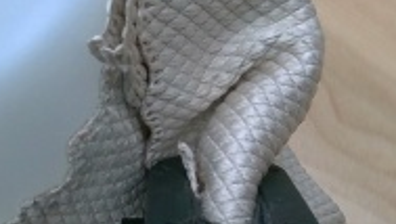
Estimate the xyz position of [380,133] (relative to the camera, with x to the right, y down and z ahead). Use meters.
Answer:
(0.071, 0.009, 0.182)

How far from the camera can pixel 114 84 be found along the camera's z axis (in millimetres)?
86

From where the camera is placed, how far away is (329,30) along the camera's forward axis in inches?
8.54

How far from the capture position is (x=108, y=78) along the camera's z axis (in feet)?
0.278

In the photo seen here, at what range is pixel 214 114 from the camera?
96 mm

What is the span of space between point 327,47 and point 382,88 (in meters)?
0.032

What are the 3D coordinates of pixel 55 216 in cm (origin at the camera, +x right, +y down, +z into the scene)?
(-2.8, 2.1, 8.7)

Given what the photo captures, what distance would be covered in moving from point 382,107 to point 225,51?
0.114 metres

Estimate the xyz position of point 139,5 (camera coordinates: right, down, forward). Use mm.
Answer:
(-11, -19, 85)

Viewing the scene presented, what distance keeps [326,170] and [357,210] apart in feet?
0.064

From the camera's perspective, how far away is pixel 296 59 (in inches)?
4.01

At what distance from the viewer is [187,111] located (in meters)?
0.094

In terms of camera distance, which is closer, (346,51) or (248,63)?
(248,63)

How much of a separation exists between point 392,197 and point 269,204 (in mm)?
100

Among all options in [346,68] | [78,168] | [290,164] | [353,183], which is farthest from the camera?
[346,68]

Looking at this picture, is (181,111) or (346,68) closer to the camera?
(181,111)

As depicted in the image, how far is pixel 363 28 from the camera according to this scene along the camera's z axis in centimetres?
21.4

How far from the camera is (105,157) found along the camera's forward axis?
8.7 centimetres

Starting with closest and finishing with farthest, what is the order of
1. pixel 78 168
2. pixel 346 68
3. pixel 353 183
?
pixel 78 168
pixel 353 183
pixel 346 68

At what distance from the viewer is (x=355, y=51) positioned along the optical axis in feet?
0.680

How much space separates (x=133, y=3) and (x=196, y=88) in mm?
21

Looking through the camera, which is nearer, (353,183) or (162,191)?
(162,191)

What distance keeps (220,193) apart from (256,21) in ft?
0.123
